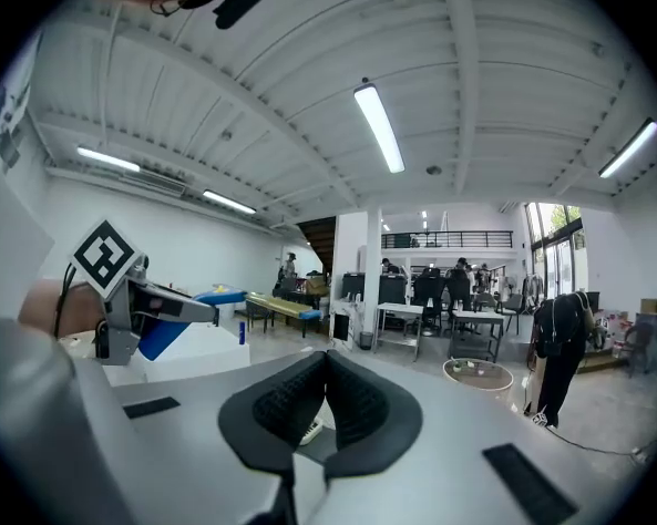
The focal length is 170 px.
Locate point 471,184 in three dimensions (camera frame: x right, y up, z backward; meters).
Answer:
(2.690, 1.488, -2.452)

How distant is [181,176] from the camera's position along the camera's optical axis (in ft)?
8.789

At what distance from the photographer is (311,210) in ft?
14.390

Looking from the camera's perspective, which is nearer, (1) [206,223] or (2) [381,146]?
(2) [381,146]

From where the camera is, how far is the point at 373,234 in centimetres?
338.6

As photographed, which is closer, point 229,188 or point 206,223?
point 229,188

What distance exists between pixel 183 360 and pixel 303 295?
9.701 ft

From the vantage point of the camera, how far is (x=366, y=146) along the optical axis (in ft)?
7.078

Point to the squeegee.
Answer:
(161,337)

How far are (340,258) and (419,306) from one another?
2.121 m

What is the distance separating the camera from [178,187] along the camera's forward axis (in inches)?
107.71

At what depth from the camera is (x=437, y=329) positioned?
2976 millimetres

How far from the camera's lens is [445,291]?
2.842 meters

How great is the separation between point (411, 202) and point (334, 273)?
91.63 inches

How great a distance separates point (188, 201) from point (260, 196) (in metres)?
2.061

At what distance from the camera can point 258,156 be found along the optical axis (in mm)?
2433

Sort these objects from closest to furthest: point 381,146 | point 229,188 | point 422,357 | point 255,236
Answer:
1. point 381,146
2. point 422,357
3. point 229,188
4. point 255,236

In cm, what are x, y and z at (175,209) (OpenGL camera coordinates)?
(-402.8, 142.7, -340.8)
